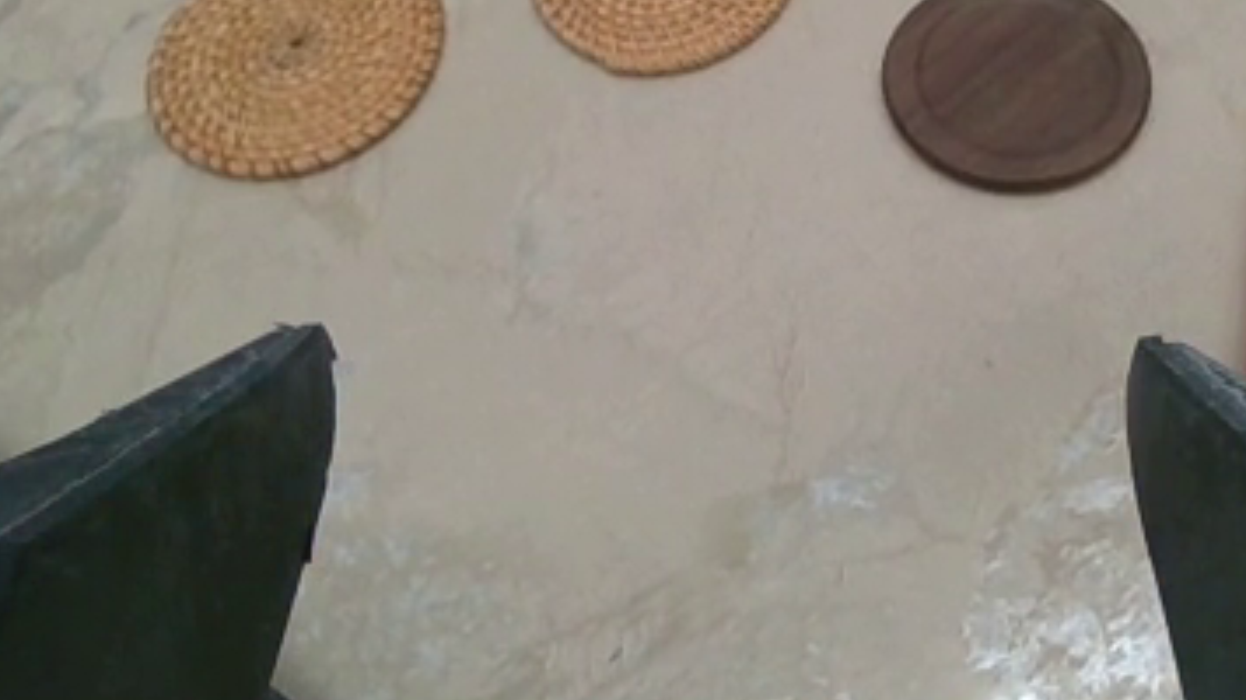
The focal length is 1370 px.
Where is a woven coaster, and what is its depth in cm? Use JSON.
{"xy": [295, 57], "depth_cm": 48.8}
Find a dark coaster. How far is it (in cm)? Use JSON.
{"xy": [1016, 85], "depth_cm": 46.0}
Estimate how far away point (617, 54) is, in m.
0.479
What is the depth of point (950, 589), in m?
0.375
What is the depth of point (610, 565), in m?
0.384
